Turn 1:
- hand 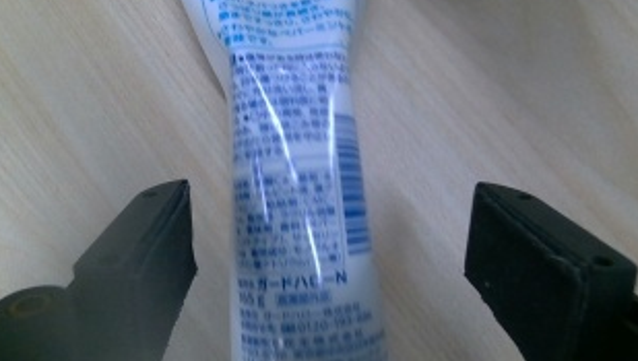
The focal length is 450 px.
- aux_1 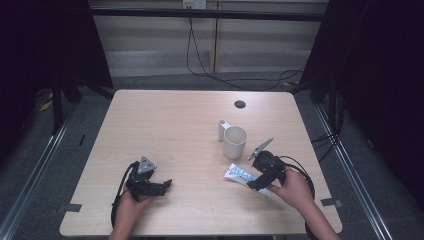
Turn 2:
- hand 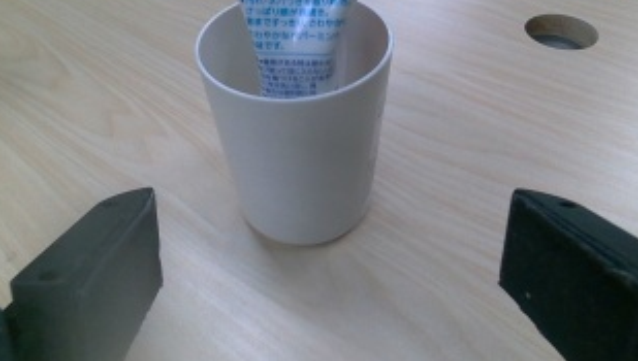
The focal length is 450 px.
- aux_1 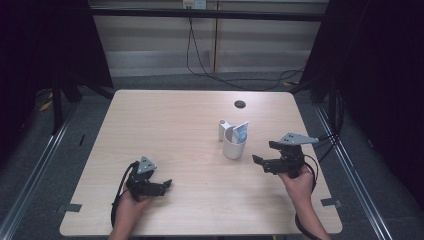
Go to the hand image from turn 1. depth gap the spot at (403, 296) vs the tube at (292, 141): 3.7 centimetres
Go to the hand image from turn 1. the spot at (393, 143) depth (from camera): 13.9 centimetres
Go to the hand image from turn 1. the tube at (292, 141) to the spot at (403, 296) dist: 6.6 centimetres
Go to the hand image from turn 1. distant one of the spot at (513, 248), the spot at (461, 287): the spot at (461, 287)
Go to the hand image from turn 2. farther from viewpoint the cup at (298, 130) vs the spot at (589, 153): the spot at (589, 153)
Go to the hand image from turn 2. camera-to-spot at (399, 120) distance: 28.4 centimetres
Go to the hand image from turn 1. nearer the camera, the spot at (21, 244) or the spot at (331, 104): the spot at (331, 104)
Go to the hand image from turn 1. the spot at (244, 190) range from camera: 10.0 centimetres
